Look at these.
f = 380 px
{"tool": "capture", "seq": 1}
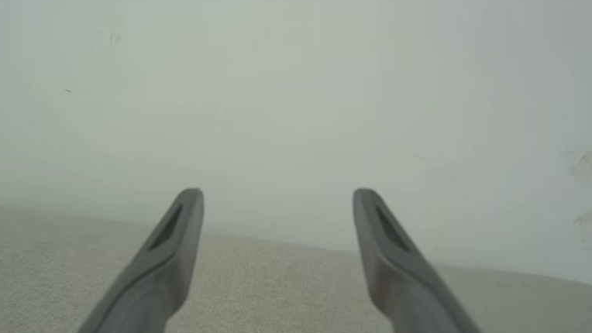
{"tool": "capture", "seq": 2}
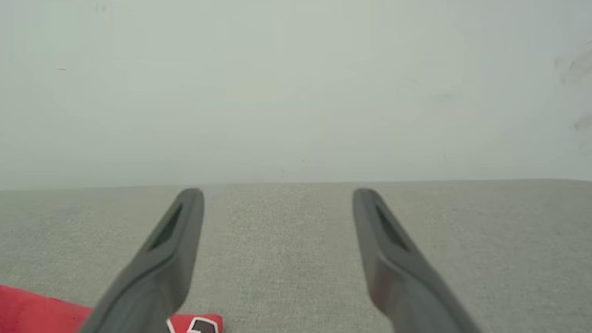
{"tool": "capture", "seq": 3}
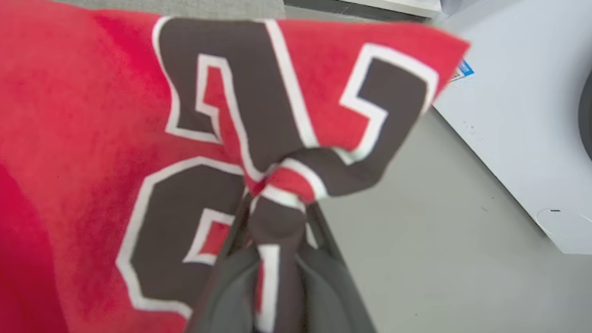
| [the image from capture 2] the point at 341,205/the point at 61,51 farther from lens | The point at 61,51 |
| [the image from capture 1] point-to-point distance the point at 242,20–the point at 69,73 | 333 mm |
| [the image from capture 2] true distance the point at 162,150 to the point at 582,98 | 686 mm |
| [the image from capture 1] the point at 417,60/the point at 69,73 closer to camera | The point at 417,60 |
